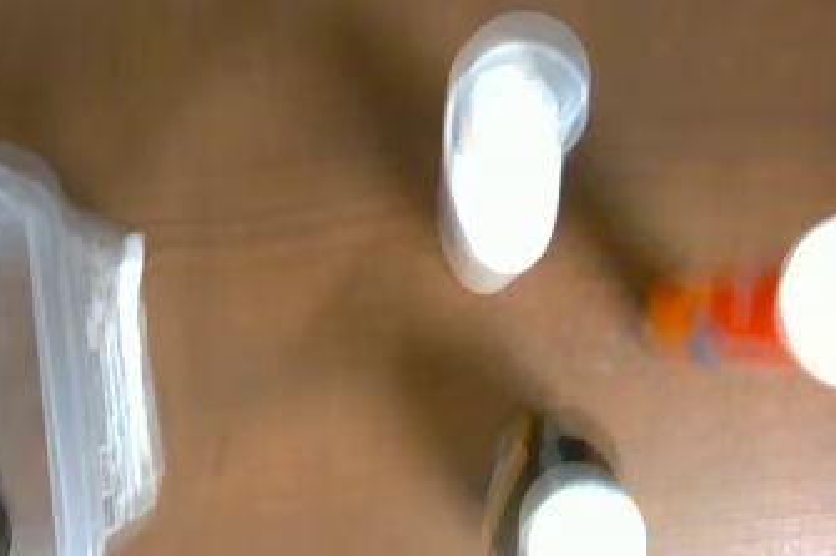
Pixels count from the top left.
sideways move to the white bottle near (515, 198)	Right: 3 cm
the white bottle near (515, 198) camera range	22 cm
